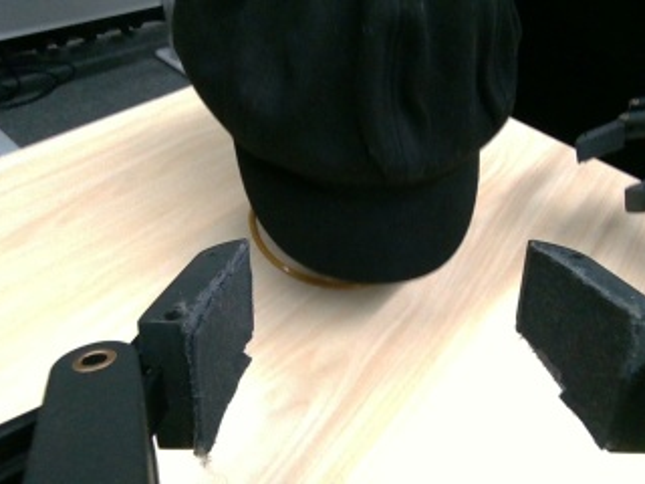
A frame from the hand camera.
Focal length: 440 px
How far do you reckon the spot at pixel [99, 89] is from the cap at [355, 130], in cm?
I get 180 cm.
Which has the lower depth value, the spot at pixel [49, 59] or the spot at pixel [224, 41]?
The spot at pixel [224, 41], I think.
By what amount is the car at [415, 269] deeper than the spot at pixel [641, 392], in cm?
This photo doesn't show any car.
